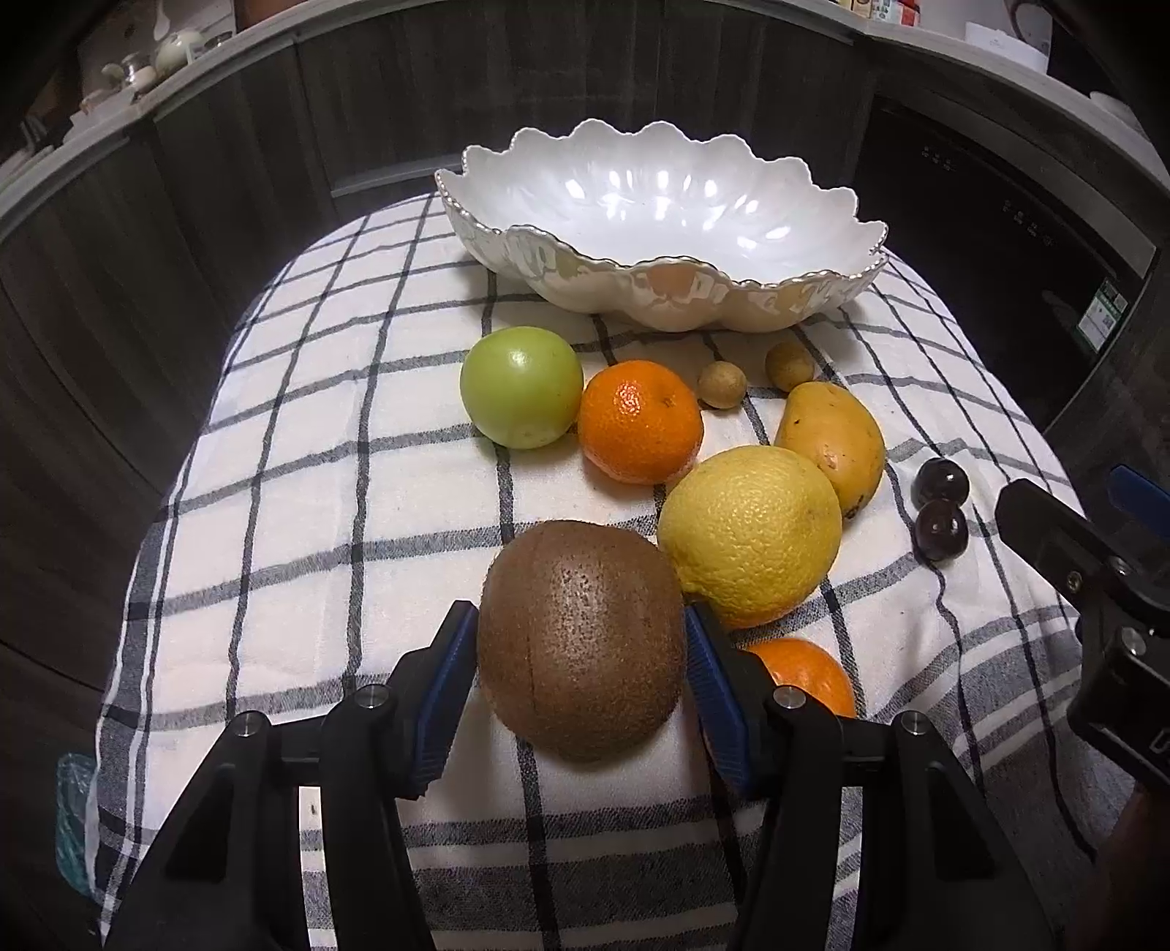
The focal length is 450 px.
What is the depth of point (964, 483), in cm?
15.5
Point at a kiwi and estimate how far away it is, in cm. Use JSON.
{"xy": [583, 641], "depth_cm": 9.5}
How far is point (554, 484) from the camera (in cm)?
17.8
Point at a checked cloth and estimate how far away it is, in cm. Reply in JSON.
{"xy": [338, 500], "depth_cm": 17.2}
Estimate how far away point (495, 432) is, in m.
0.165
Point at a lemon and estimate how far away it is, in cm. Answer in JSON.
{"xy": [749, 532], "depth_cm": 11.0}
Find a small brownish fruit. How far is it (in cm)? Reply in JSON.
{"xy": [721, 381], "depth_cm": 18.8}
